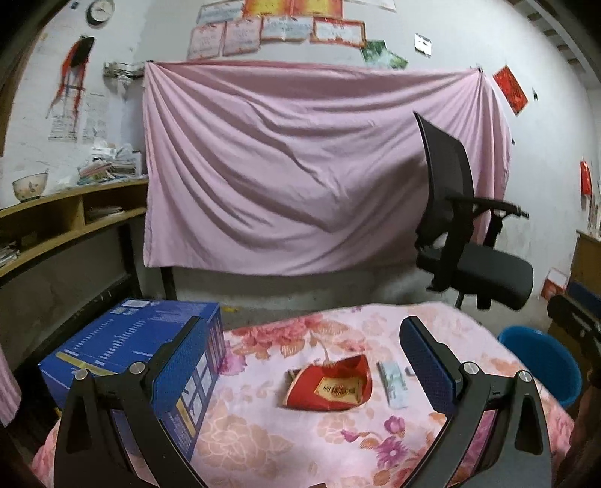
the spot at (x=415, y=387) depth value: 20.5 cm
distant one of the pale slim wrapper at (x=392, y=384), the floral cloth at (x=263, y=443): the pale slim wrapper
